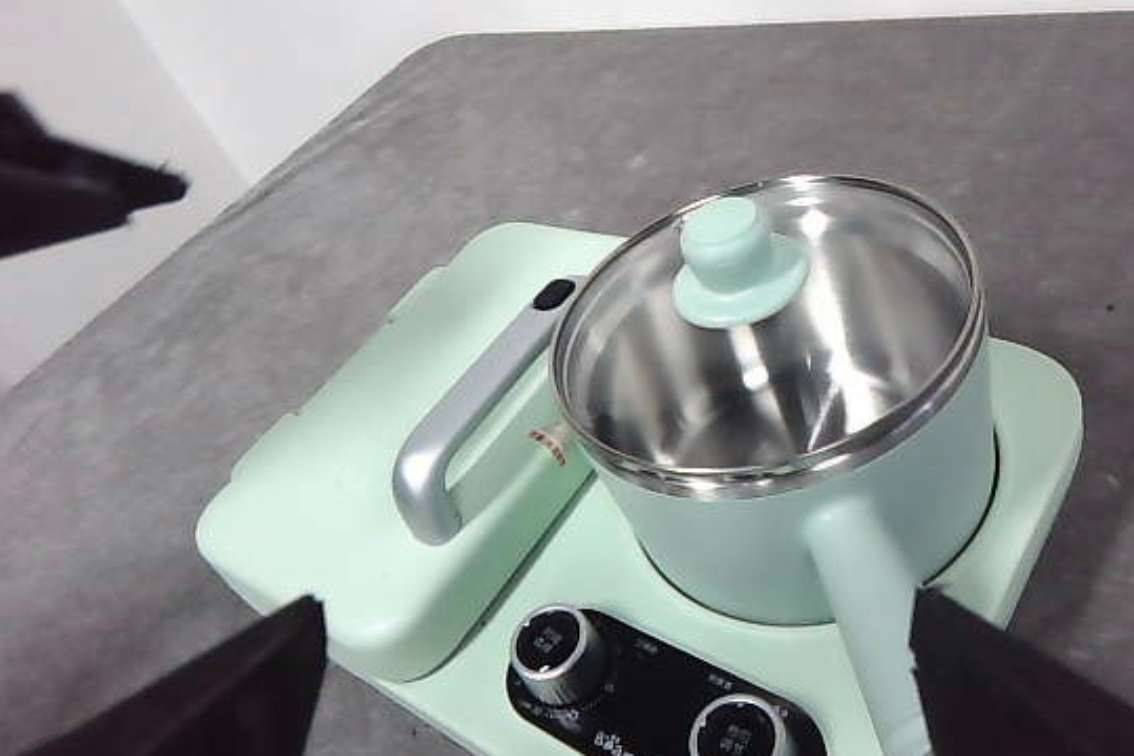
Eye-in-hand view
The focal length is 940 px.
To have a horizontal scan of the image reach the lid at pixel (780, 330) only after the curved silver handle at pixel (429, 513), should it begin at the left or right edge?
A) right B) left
B
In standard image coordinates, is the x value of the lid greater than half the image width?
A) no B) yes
B
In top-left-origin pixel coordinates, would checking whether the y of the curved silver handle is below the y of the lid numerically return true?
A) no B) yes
A
